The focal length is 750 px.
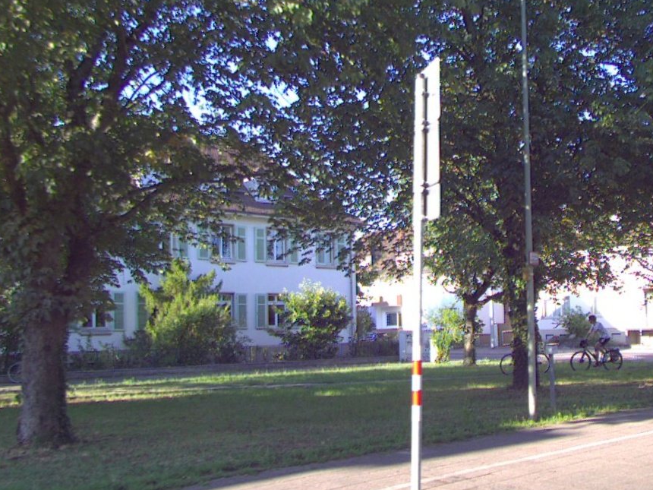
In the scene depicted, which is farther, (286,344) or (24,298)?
(286,344)

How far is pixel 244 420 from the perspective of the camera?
12720mm

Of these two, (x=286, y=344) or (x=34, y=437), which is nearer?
(x=34, y=437)

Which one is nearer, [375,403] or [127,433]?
[127,433]

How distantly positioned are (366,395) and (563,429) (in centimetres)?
708

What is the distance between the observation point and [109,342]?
1337 inches

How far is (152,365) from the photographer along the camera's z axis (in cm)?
3099

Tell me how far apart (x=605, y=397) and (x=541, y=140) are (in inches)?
227

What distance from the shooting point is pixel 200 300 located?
106 ft

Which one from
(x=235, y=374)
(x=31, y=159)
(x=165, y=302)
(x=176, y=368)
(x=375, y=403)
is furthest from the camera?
(x=165, y=302)

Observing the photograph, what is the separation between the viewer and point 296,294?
36.2 metres

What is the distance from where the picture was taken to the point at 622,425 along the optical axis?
34.3ft

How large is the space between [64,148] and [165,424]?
5.15 m

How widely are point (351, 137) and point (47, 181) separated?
3.71m

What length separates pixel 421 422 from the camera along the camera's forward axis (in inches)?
426

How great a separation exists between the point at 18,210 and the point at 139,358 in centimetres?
2588

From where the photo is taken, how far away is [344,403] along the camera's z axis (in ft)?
49.1

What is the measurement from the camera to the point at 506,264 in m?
16.9

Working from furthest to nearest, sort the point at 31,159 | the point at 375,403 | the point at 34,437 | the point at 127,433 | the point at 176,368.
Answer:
the point at 176,368
the point at 375,403
the point at 127,433
the point at 31,159
the point at 34,437

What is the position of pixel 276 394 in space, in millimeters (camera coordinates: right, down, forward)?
(-1227, 3592, 18620)

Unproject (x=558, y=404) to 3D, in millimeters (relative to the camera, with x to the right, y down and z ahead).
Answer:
(3908, 2589, 12398)

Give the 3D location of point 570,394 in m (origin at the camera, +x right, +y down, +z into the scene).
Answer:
(4.84, 2.85, 14.61)

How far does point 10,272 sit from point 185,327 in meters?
22.4
